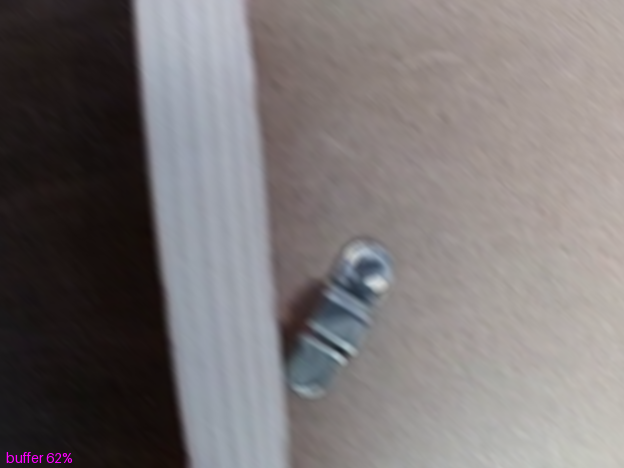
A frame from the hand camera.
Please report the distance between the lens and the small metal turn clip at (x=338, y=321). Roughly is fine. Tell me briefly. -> It's 88 millimetres away.
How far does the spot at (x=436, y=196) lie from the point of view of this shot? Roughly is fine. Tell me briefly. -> Close to 88 millimetres.
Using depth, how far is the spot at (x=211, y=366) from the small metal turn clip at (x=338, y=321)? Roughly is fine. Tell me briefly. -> Around 21 millimetres.
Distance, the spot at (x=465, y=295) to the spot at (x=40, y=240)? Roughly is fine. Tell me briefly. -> Just about 68 millimetres.
